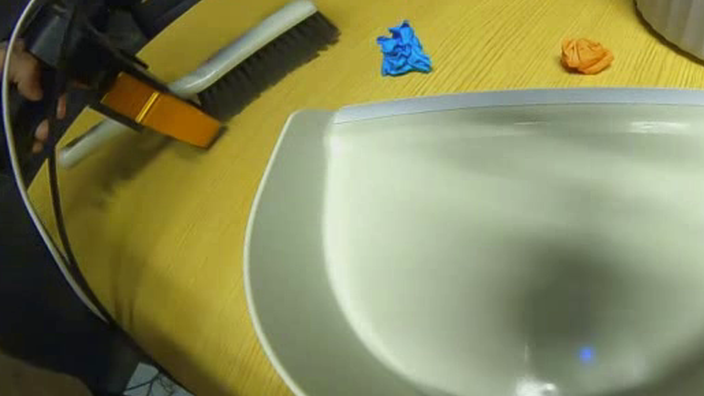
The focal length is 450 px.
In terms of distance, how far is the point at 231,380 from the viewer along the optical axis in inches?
9.26

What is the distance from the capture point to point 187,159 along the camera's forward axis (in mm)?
366

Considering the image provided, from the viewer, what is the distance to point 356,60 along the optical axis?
344 millimetres

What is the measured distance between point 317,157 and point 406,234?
58 millimetres

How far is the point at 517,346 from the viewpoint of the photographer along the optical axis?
13.8cm

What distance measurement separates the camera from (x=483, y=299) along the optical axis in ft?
0.496

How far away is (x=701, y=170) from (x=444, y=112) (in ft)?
0.351

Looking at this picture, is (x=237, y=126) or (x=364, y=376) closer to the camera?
(x=364, y=376)

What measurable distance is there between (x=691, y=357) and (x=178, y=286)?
12.00 inches

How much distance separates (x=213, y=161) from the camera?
34.5cm

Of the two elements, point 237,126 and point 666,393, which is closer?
point 666,393

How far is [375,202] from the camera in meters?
0.186

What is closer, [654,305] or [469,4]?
[654,305]

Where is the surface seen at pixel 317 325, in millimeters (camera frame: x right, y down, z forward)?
(-15, 51, 156)

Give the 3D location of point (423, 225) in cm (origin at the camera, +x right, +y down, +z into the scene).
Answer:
(2.9, 1.3, 17.3)

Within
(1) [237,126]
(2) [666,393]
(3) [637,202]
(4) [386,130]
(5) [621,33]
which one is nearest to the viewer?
(2) [666,393]

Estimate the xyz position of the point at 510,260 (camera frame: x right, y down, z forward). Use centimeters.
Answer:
(5.8, 2.6, 15.2)

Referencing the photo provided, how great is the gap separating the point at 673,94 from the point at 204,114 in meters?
0.309

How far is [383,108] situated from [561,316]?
122 millimetres

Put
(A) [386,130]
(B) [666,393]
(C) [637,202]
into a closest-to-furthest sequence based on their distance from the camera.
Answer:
(B) [666,393]
(C) [637,202]
(A) [386,130]

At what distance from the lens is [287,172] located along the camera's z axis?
0.602 ft

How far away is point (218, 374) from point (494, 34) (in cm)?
32.5

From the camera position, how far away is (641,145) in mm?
139
